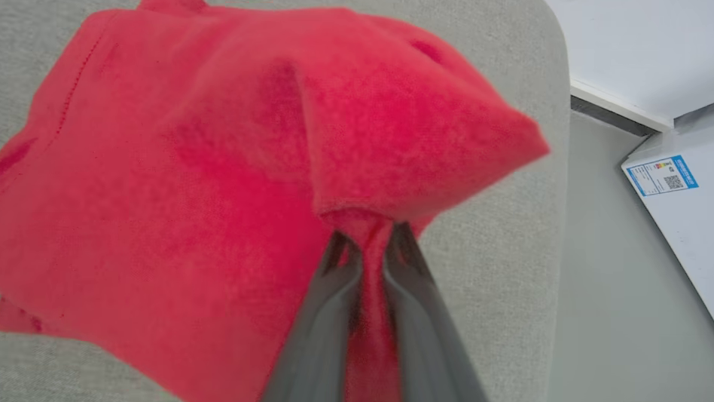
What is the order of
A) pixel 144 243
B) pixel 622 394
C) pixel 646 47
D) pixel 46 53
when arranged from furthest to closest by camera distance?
pixel 622 394 > pixel 646 47 > pixel 46 53 > pixel 144 243

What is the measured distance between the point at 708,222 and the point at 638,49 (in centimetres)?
40.7

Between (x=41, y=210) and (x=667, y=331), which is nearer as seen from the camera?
(x=41, y=210)

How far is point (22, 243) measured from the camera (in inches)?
6.55

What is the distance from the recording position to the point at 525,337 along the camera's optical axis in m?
0.205

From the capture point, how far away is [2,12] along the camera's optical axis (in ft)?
0.616

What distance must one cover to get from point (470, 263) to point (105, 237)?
181 millimetres

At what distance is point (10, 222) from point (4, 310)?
0.040m

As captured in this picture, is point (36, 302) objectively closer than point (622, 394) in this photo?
Yes

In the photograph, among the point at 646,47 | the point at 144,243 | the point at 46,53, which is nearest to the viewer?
the point at 144,243

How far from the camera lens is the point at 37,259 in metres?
0.165

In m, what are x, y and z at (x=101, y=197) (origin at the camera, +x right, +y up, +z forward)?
(-0.112, 0.002, 0.162)

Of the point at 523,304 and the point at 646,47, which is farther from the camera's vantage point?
the point at 646,47

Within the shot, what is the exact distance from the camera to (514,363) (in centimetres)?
20.2

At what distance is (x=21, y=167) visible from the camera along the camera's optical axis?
0.551ft

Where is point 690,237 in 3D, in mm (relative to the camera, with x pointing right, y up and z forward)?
(702, -76, 734)

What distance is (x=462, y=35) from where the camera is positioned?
266 millimetres

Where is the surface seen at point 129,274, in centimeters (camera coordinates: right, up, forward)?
(-9.7, -3.2, 15.9)

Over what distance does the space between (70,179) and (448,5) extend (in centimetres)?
26.3

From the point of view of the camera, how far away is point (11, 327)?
167 millimetres

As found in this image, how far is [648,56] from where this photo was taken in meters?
0.558

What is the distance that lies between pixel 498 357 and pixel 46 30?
30.0cm

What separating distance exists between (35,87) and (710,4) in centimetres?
71.6
